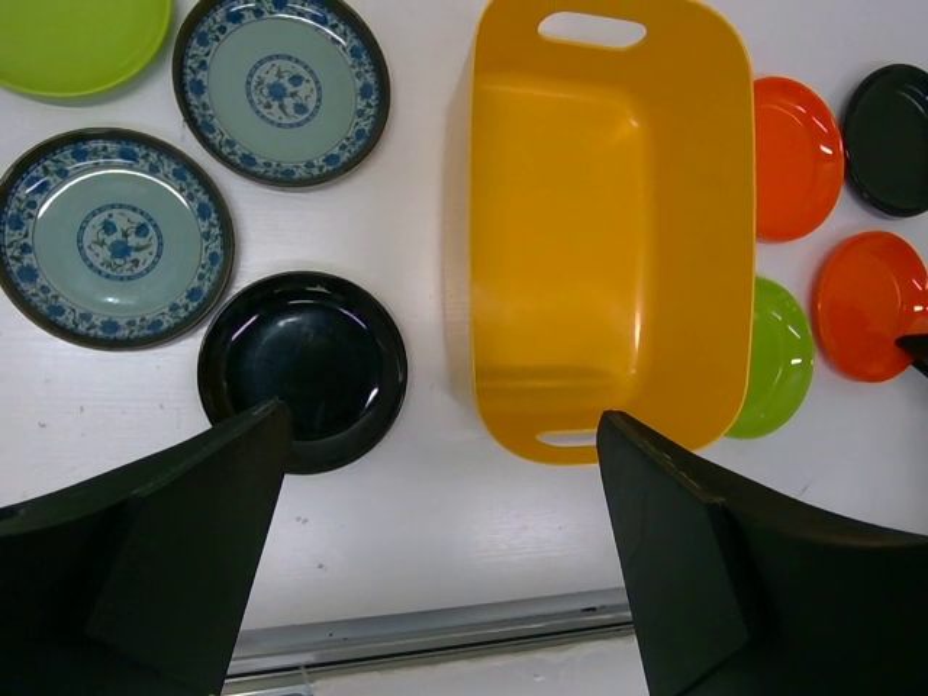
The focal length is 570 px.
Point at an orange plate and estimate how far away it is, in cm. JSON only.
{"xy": [801, 151], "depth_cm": 54.0}
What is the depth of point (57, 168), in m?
0.379
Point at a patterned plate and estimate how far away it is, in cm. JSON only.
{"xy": [118, 242], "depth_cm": 39.4}
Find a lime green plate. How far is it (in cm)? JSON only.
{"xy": [780, 344], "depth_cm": 53.9}
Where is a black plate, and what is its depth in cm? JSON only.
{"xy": [305, 340], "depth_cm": 42.5}
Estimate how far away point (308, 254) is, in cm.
43.1
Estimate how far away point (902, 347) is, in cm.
56.8
